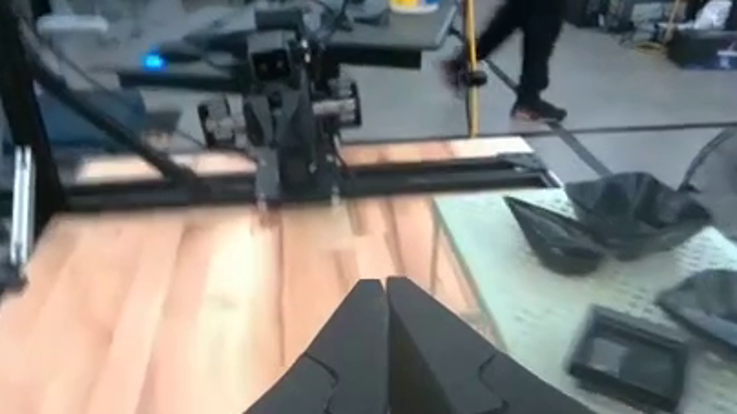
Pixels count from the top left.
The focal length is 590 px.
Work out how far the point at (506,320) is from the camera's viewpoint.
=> 417 mm
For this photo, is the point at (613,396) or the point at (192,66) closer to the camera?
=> The point at (613,396)
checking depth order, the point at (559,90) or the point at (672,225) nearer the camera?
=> The point at (672,225)
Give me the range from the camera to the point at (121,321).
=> 617 mm
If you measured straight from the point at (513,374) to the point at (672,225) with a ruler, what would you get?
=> 459 mm
